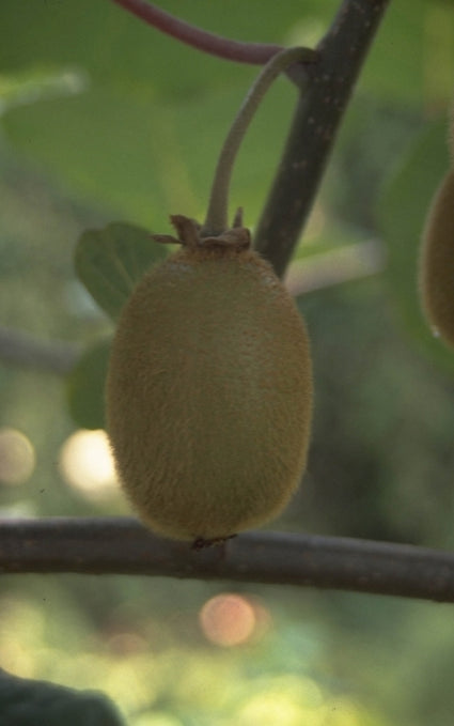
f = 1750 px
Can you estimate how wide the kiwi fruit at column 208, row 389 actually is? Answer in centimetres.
4
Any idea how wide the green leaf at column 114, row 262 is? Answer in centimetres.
2
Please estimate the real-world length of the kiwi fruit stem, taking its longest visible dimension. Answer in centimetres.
5
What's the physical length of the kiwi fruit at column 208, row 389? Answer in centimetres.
6
